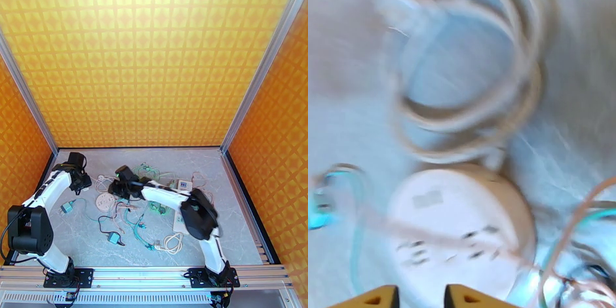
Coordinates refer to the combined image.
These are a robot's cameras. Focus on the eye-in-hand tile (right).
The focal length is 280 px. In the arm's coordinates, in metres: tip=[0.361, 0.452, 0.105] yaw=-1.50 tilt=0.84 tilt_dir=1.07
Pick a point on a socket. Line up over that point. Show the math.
Socket: at (461, 232)
Going straight down, the gripper lands at: (506, 236)
Gap right in the picture: about -0.028 m
Gap up in the picture: about -0.004 m
Picture right, in the arm's axes = (cos(yaw), sin(yaw)) = (cos(-1.50), sin(-1.50)) = (0.071, -0.997)
Picture up, in the arm's axes = (-sin(yaw), cos(yaw)) = (0.997, 0.071)
Move = gap right * picture right + gap up * picture up = -0.028 * (0.071, -0.997) + (-0.004) * (0.997, 0.071) = (-0.006, 0.028) m
Goal = tip + move = (0.361, 0.452) + (-0.006, 0.028) = (0.355, 0.480) m
Distance to move = sqrt((-0.006)^2 + 0.028^2) = 0.029 m
Already lined up (within 0.02 m)? 0.029 >= 0.02, so no
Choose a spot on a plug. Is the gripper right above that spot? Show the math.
Plug: at (314, 208)
Going straight down, the gripper lands at: (506, 236)
Gap right in the picture: about -0.229 m
Gap up in the picture: about -0.032 m (measured in the arm's xy plane; from this camera angle, the point appears above the landing spot)
Picture right, in the arm's axes = (cos(yaw), sin(yaw)) = (cos(-1.50), sin(-1.50)) = (0.071, -0.997)
Picture up, in the arm's axes = (-sin(yaw), cos(yaw)) = (0.997, 0.071)
Move = gap right * picture right + gap up * picture up = -0.229 * (0.071, -0.997) + (-0.032) * (0.997, 0.071) = (-0.048, 0.226) m
Goal = tip + move = (0.361, 0.452) + (-0.048, 0.226) = (0.313, 0.678) m
Distance to move = sqrt((-0.048)^2 + 0.226^2) = 0.231 m
Lined up (within 0.02 m)? 0.231 >= 0.02, so no
